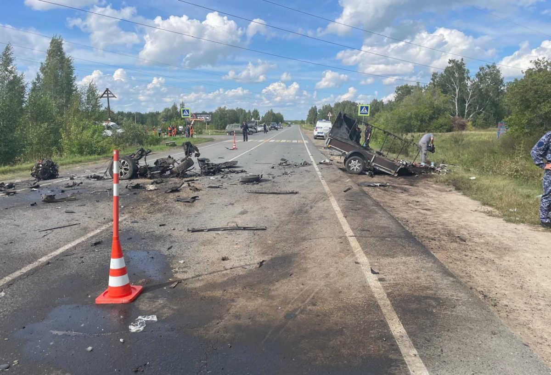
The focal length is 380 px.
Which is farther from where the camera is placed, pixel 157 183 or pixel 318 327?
pixel 157 183

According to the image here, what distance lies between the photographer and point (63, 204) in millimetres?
8602

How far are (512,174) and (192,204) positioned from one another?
1091 centimetres

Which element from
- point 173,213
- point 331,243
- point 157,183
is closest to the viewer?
point 331,243

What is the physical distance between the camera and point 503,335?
3.29 metres

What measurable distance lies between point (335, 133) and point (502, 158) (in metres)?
6.63

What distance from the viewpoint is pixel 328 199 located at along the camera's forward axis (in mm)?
9469

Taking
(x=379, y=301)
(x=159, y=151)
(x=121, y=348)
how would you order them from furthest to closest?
(x=159, y=151) > (x=379, y=301) > (x=121, y=348)

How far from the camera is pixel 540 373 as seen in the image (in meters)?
2.75

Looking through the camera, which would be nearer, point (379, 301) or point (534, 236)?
point (379, 301)

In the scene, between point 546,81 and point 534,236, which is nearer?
point 534,236

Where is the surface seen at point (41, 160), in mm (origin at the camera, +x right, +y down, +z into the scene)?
(-7843, -900, 12695)

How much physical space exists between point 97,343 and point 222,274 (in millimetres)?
1727

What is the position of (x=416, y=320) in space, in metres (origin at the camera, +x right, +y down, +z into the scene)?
(1.31, 1.23, 3.50)

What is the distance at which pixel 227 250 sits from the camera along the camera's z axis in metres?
5.54

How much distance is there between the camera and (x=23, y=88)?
1377 inches

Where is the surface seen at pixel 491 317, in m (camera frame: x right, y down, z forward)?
(2.06, 1.24, 3.60)

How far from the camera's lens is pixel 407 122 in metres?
45.2

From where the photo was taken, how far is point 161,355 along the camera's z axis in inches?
116

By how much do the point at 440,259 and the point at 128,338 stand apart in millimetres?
4066

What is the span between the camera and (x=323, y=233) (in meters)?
6.41

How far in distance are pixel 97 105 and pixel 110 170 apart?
38.2 metres

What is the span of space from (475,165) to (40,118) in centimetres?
2718
